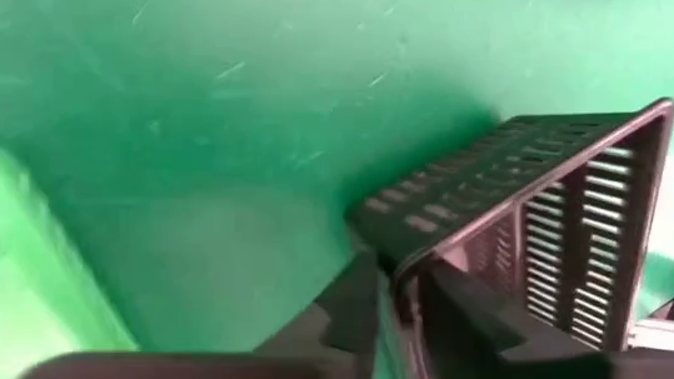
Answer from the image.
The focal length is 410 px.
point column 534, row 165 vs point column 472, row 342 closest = point column 472, row 342
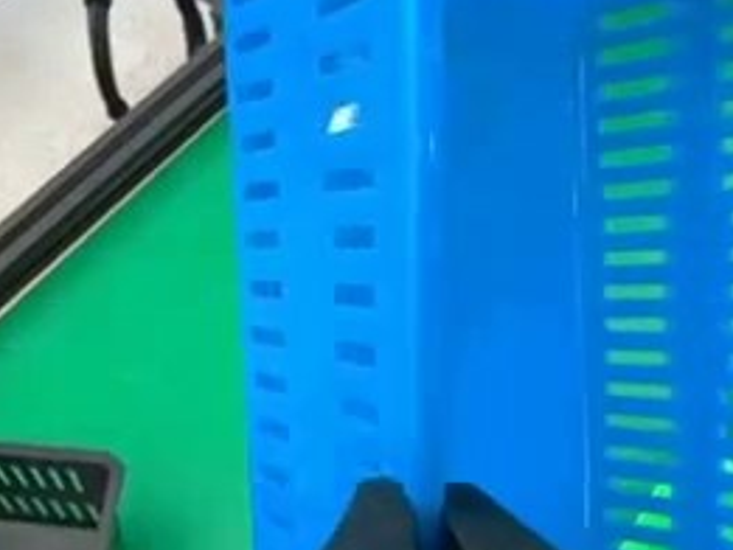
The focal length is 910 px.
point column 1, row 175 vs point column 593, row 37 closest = point column 593, row 37
